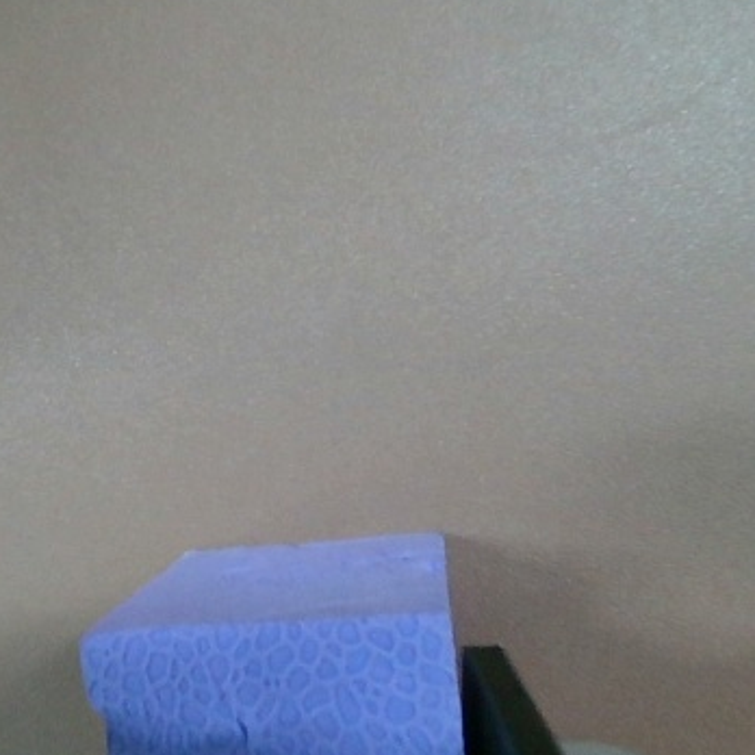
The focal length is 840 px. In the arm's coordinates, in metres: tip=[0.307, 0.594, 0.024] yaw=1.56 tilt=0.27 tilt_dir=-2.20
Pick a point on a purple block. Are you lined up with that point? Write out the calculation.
Purple block: at (274, 688)
Where the gripper would land: (221, 662)
Gap right in the picture ≈ 0.018 m
Gap up in the picture ≈ 0.006 m (measured parallel to the ground, though from here the point appears below the landing spot)
Picture right, in the arm's axes = (cos(yaw), sin(yaw)) = (cos(1.56), sin(1.56)) = (0.011, 1.000)
Picture up, in the arm's axes = (-sin(yaw), cos(yaw)) = (-1.000, 0.011)
Move = gap right · picture right + gap up · picture up = 0.018 · (0.011, 1.000) + 0.006 · (-1.000, 0.011) = (-0.006, 0.018) m
Target = tip + move = (0.307, 0.594) + (-0.006, 0.018) = (0.301, 0.612) m
Distance to move = √((-0.006)² + 0.018²) = 0.019 m
Lined up (within 0.02 m)? 0.019 < 0.02, so yes
